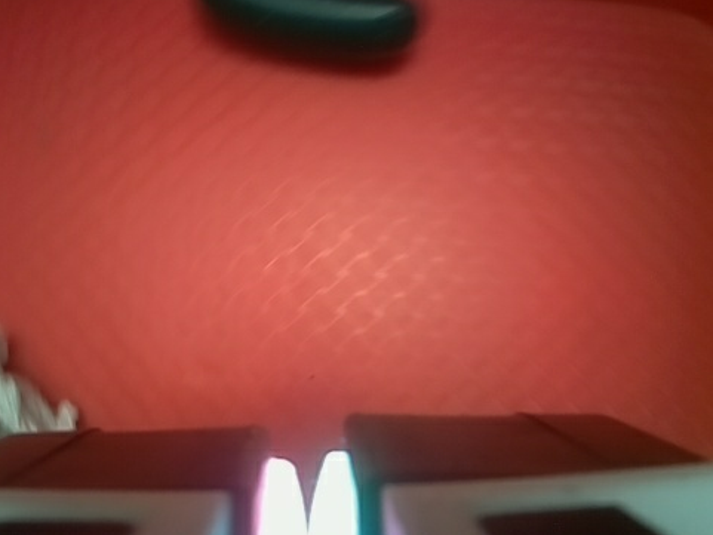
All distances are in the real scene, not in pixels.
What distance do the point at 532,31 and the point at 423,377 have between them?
12.1 cm

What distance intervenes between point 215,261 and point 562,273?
0.110 metres

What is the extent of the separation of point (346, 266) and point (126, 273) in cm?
7.1

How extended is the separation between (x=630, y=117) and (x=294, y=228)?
0.118 m

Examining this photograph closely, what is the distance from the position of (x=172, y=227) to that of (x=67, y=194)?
39 millimetres

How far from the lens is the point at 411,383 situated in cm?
15.3

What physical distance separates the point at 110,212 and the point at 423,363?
0.368ft

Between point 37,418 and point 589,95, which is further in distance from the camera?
point 589,95

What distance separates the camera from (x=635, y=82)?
17.1 centimetres

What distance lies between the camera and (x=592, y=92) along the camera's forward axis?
16.9cm

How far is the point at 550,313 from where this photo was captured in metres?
0.159

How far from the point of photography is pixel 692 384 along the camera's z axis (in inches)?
6.26

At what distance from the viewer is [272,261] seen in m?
0.154

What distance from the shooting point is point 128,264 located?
151mm

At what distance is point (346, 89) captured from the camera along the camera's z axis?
163 millimetres

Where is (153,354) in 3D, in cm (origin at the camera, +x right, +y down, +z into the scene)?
(-6.4, 2.8, 14.8)

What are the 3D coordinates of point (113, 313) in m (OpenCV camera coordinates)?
(-0.078, 0.015, 0.148)

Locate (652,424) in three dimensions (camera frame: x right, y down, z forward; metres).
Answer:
(0.093, 0.049, 0.156)

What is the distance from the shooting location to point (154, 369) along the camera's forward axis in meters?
0.147
